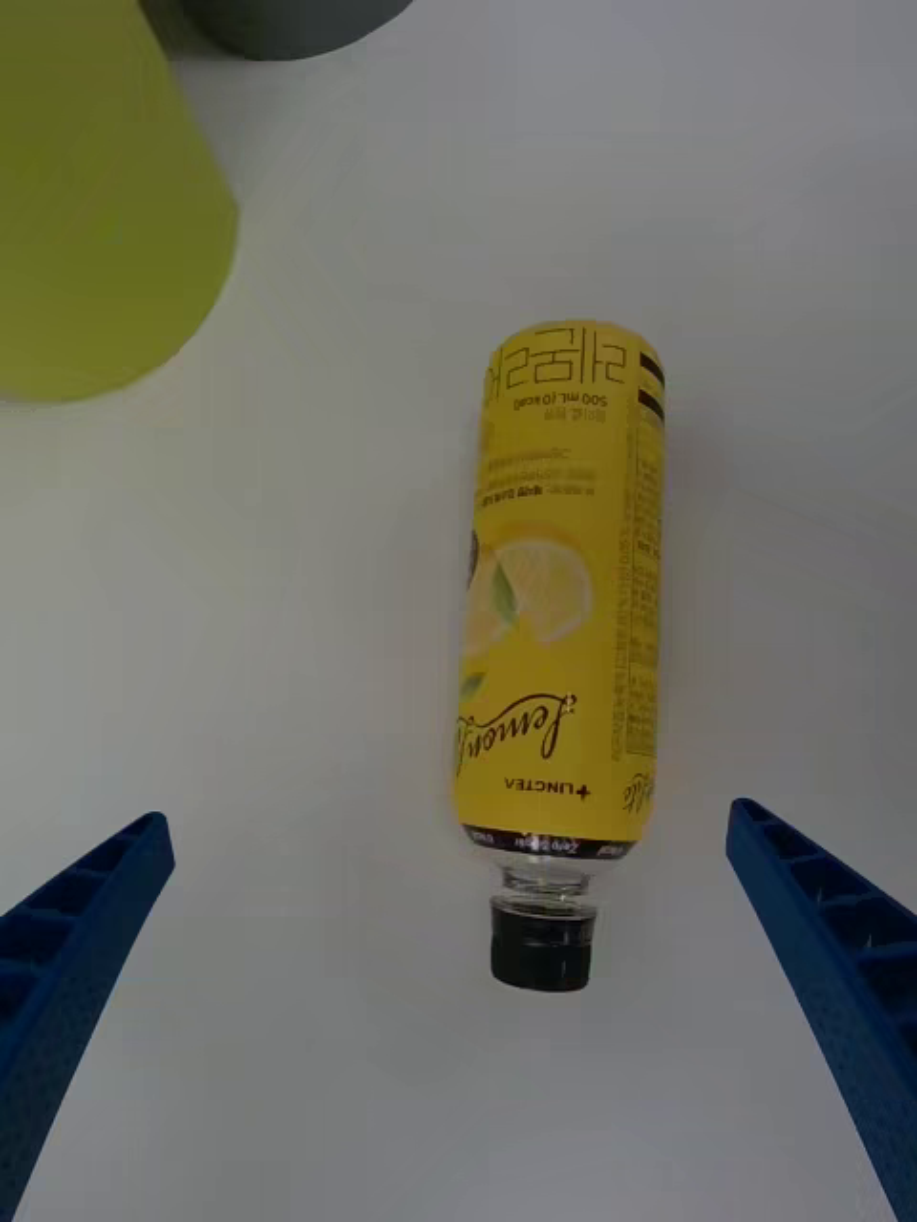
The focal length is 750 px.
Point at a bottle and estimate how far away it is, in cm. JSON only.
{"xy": [554, 732], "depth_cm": 21.1}
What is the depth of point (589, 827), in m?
0.21
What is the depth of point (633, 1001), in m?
0.24
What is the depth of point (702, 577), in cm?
26.8
